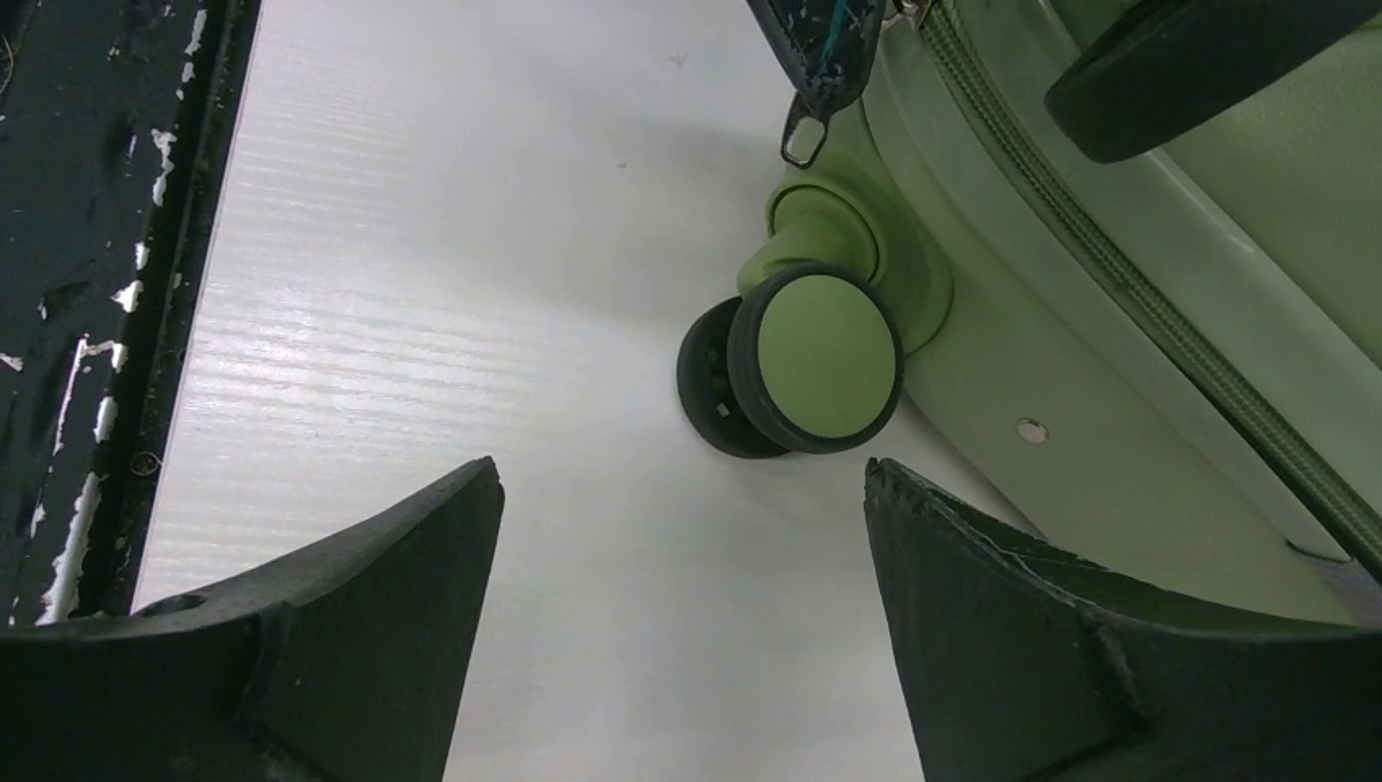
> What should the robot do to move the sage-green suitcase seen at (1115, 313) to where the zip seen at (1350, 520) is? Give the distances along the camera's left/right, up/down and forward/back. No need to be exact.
5 centimeters right / 5 centimeters down / 1 centimeter back
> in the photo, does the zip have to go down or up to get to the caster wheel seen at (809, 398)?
up
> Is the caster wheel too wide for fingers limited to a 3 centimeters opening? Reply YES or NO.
YES
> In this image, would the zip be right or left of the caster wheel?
right
